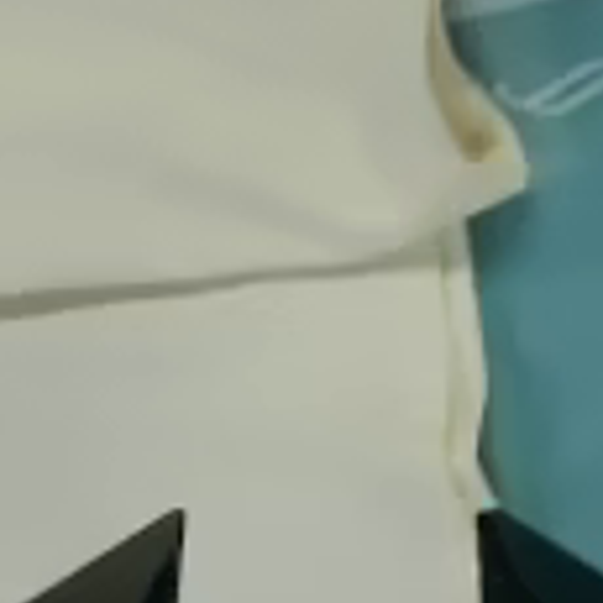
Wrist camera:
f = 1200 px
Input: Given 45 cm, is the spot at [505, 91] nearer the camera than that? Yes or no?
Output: Yes.
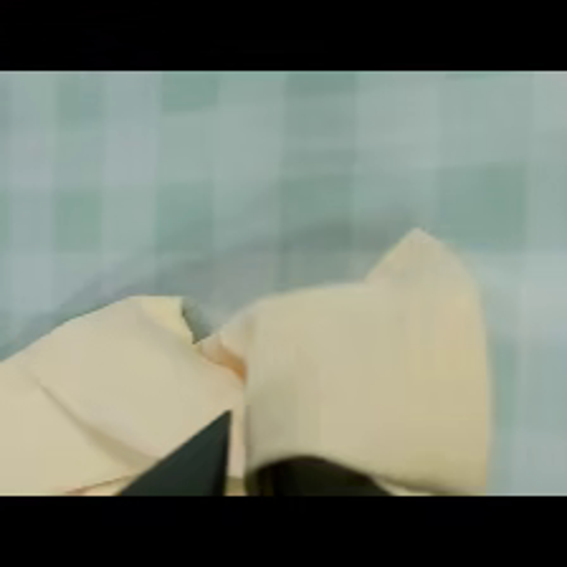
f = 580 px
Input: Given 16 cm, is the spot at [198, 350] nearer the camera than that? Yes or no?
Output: No.
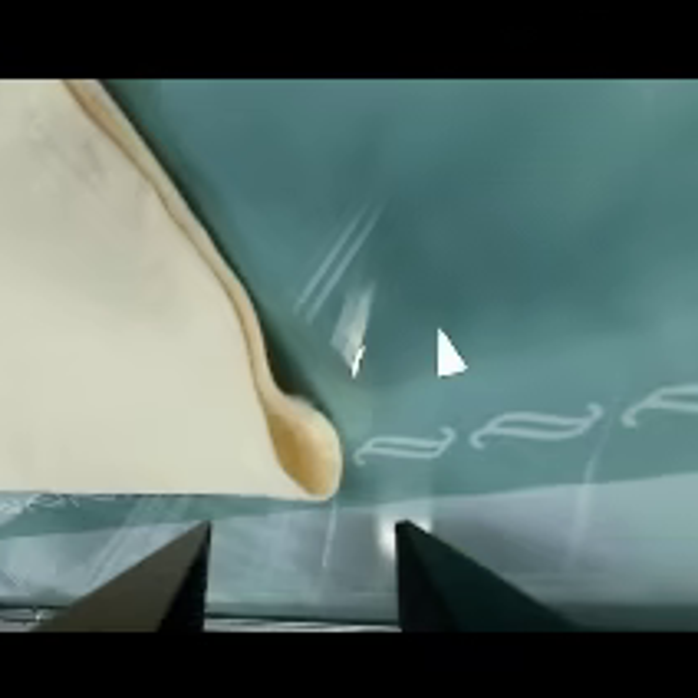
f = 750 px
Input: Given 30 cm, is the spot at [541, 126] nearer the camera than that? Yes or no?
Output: Yes.
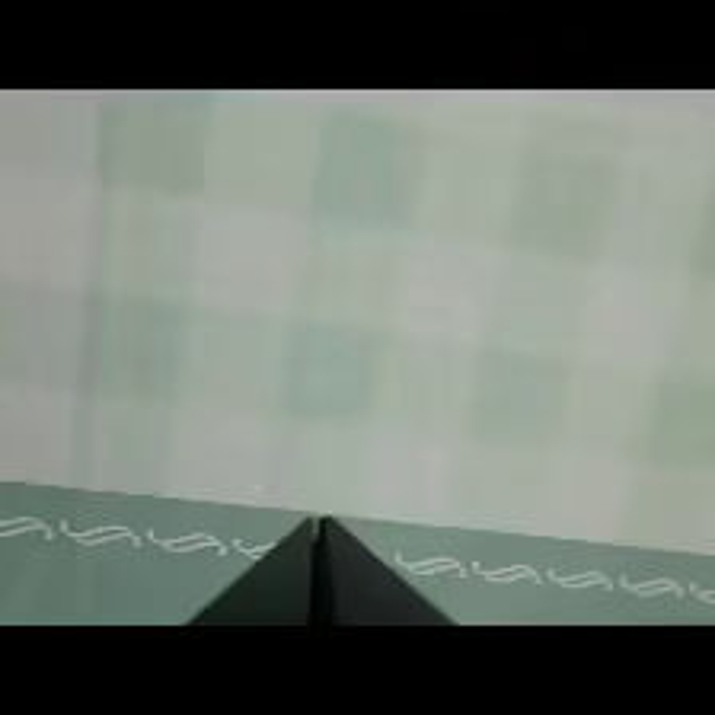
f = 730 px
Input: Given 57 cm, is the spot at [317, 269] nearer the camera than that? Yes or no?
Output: Yes.
